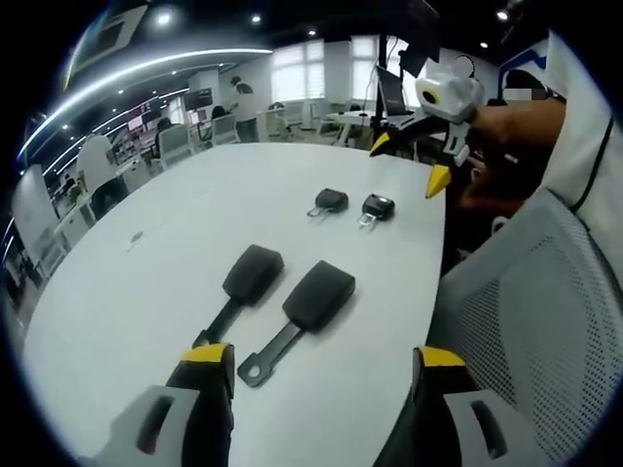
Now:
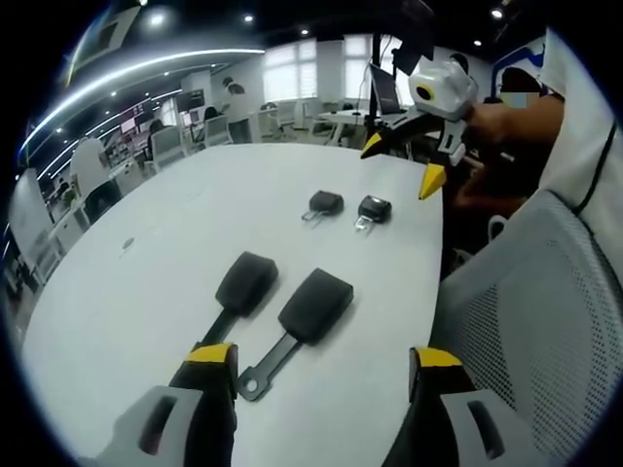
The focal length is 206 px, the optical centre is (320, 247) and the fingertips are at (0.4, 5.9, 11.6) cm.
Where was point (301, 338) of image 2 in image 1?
[304, 326]
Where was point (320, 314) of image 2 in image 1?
[323, 304]
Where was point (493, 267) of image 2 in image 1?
[491, 263]
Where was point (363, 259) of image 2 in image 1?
[366, 254]
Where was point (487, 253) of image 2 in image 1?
[485, 250]
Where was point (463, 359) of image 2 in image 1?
[464, 354]
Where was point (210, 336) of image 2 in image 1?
[217, 323]
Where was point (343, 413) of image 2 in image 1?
[343, 402]
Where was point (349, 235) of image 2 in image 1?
[353, 232]
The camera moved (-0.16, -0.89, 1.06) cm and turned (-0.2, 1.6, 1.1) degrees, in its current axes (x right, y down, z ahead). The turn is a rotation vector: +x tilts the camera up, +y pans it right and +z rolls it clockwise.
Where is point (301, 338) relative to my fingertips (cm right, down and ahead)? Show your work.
Same point in image 1: (304, 326)
Lens distortion: too large to triangulate
Estimated depth ≈ 18.8 cm
Right of the camera ≈ -1.9 cm
Down from the camera ≈ 8.9 cm
From the fingertips = (right, down, depth) − fingertips = (-1.9, 8.9, 18.8) − (0.4, 5.9, 11.6) = (-2.3, 3.0, 7.2) cm
Between the fingers? no
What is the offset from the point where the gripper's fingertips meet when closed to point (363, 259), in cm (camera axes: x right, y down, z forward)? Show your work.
Same point in image 1: (366, 254)
Lens distortion: small
Without the rotation = (366, 254) rotated by (0.2, -1.6, -1.1) degrees = (360, 252)
Shift in y = 252 − 259 = -7 px, too small to triangulate
Estimated depth ≈ 28.7 cm
Right of the camera = (x − centre x) × depth ÷ focal length = (363 − 320) × 28.7 ÷ 206 = 6.0 cm
Down from the camera = (y − centre y) × depth ÷ focal length = (259 − 247) × 28.7 ÷ 206 = 1.7 cm
From the fingertips = (right, down, depth) − fingertips = (6.0, 1.7, 28.7) − (0.4, 5.9, 11.6) = (5.6, -4.2, 17.1) cm
Between the fingers? no
